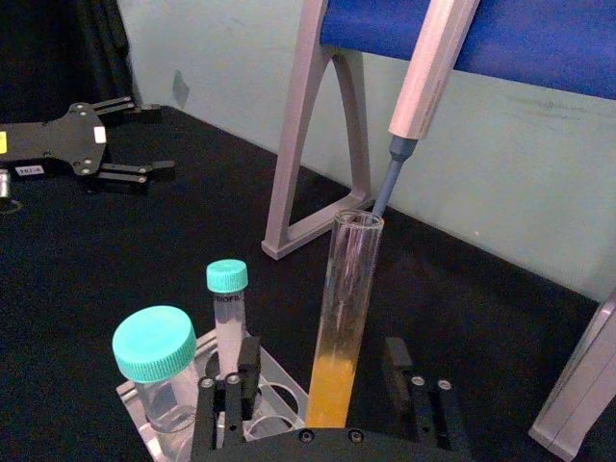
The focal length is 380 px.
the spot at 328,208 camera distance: 45cm
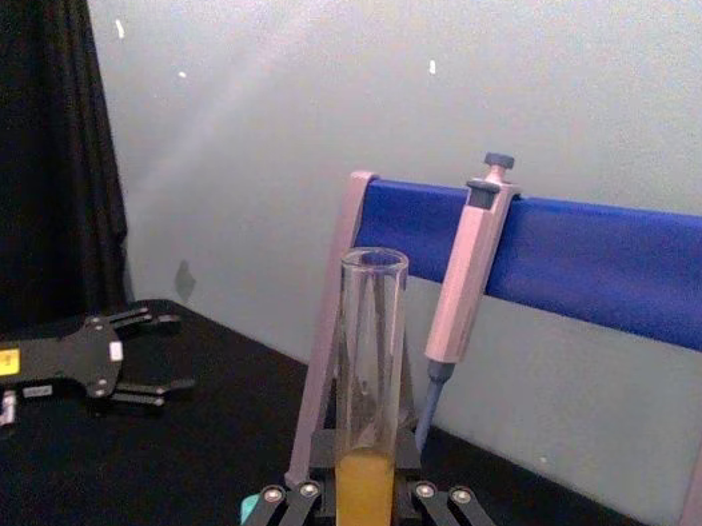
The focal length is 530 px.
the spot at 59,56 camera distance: 88cm
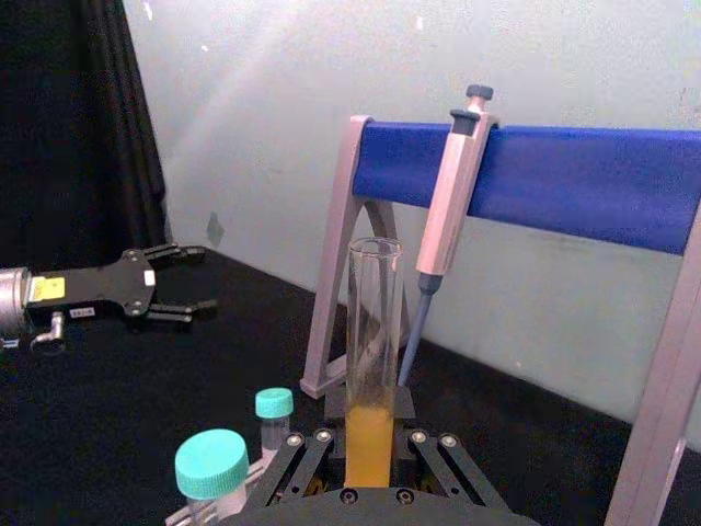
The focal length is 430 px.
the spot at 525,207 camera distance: 29cm
